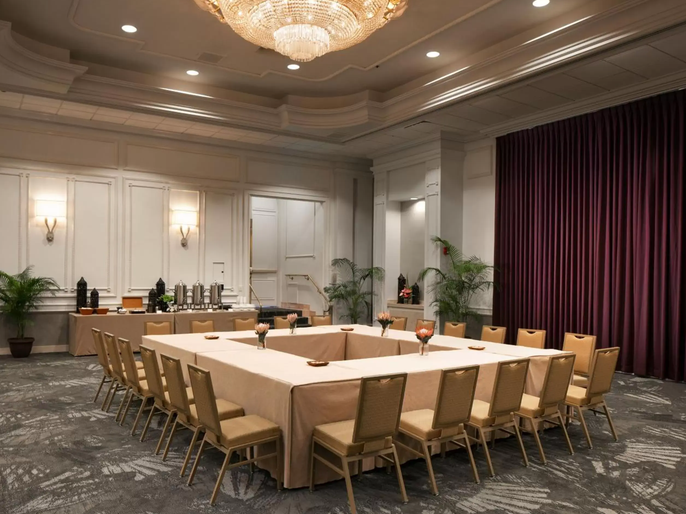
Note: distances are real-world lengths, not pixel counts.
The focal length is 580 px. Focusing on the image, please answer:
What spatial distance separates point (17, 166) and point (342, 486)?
317 inches

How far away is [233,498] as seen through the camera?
3.62 metres

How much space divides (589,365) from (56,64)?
299 inches

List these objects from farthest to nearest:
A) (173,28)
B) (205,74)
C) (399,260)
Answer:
(399,260)
(205,74)
(173,28)

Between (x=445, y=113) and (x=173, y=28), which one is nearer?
(x=173, y=28)

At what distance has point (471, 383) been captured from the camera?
4.01 meters

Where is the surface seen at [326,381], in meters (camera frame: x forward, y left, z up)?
(3.90, 0.11, -0.84)

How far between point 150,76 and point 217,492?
7.29m

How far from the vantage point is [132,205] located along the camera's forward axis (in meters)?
10.2

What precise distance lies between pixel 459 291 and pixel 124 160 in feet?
20.7

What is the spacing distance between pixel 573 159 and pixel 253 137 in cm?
553

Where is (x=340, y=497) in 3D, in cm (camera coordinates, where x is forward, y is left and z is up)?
(367, 2, -153)

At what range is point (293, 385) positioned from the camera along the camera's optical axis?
373cm

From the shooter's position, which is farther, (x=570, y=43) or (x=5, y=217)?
(x=5, y=217)

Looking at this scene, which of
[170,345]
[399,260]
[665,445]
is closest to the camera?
[665,445]

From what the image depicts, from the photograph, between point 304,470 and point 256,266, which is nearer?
point 304,470

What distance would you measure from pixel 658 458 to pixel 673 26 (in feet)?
13.9

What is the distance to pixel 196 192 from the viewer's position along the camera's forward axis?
35.7 ft

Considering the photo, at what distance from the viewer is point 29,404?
5.93m

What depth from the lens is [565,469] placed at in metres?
4.28

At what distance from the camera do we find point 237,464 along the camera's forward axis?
3.62m

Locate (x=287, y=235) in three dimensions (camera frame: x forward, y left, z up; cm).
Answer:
(1487, 143, 56)

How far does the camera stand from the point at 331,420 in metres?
3.93
